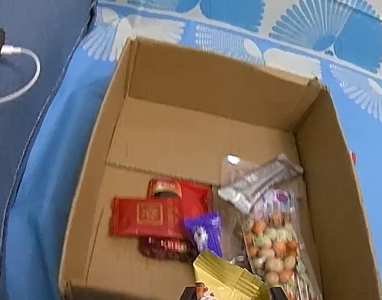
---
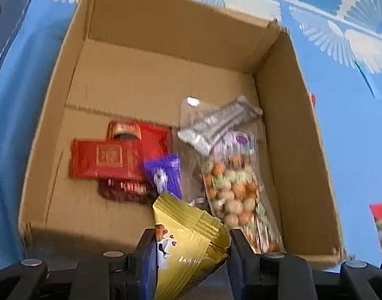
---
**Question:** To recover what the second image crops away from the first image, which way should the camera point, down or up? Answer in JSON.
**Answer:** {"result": "up"}

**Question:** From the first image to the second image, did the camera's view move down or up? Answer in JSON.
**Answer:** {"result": "down"}

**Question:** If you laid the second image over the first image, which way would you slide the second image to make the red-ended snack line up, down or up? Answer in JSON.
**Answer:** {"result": "down"}

